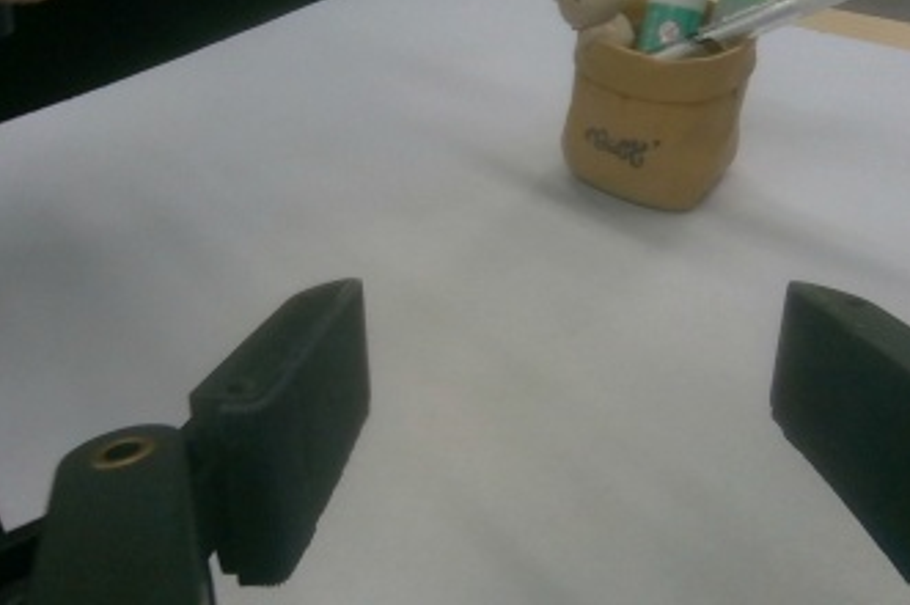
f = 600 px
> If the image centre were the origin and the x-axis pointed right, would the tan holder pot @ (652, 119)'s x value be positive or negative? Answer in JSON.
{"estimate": "positive"}
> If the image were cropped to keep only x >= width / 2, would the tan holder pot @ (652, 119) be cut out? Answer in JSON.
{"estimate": "no"}
